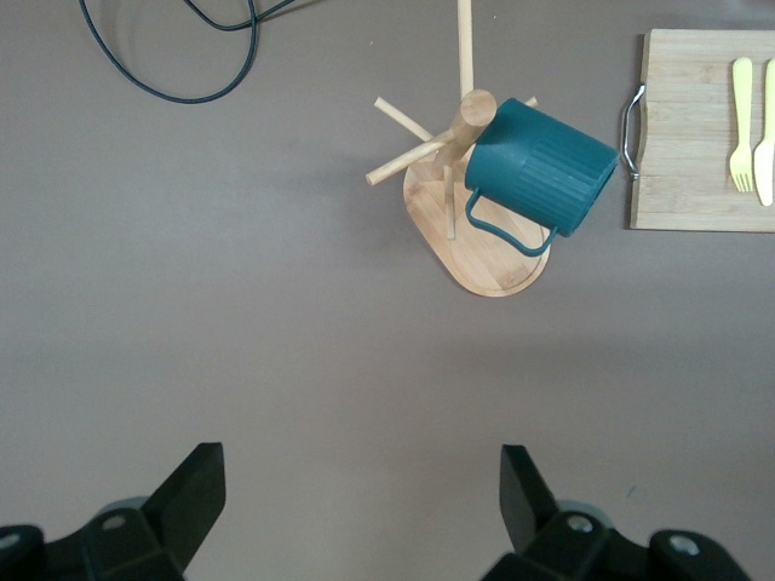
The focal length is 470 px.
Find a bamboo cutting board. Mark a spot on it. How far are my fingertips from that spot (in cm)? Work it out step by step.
Where the fingertips would meet: at (361, 473), depth ≈ 16.4 cm
Bamboo cutting board: at (684, 190), depth ≈ 58.1 cm
Ahead = object depth - fingertip depth = 58.1 - 16.4 = 41.7 cm
Right of the fingertips ≈ 37.7 cm
Down from the fingertips ≈ -19.4 cm
Distance = √(ahead² + right² + down²) = √(41.7² + 37.7² + (-19.4)²) = 59.5 cm
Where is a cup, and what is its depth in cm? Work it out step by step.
Pixel: (534, 164)
Edge pixels: (474, 148), (587, 212)
Span in pixels = √((587 - 474)² + (212 - 148)²) = 130 px
Actual span ≈ 9.8 cm
Distance = focal length · actual span / span in pixels = 470 · 9.8 / 130 = 35.4 cm
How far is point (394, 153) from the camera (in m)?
0.597
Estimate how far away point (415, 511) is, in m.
0.646
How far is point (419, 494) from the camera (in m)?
0.643
